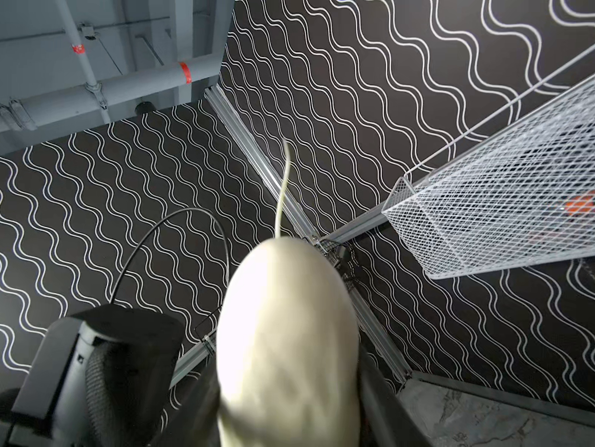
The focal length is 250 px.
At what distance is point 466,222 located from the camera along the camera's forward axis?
26.1cm

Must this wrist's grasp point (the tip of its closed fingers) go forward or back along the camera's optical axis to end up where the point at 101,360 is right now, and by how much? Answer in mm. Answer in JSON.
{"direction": "forward", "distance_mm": 33}

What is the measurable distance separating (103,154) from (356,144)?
0.579 m

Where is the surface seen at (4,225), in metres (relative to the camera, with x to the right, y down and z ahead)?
(-0.571, 0.004, 0.466)

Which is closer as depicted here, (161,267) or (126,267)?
(126,267)

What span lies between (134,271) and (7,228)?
0.237 m

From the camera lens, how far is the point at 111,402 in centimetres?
12.8

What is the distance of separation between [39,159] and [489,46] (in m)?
0.819

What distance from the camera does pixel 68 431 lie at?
0.122 meters

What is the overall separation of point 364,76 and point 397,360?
26.65 inches

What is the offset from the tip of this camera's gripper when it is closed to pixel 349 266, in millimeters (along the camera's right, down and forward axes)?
(145, 61, 600)

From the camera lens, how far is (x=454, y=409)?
515 millimetres

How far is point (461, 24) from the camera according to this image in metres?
0.305

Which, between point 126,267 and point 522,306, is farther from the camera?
point 126,267

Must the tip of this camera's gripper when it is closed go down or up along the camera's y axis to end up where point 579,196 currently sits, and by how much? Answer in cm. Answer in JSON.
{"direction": "up", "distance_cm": 6.8}

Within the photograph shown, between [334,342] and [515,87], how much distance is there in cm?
37.6

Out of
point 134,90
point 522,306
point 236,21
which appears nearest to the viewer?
point 522,306

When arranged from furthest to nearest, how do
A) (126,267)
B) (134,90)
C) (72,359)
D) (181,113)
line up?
1. (134,90)
2. (181,113)
3. (126,267)
4. (72,359)

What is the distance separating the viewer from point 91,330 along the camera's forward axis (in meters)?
0.133

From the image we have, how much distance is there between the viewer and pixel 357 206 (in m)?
0.572

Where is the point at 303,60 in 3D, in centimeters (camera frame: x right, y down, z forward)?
(1.1, -30.8, 49.5)

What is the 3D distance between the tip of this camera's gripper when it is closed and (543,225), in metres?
0.248

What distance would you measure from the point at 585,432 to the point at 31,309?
915 millimetres

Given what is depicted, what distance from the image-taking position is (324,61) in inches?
18.27

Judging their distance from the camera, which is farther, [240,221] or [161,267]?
[240,221]

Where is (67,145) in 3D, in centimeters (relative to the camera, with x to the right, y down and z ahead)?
(-52.5, -16.8, 54.6)

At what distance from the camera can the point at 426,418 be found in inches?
21.16
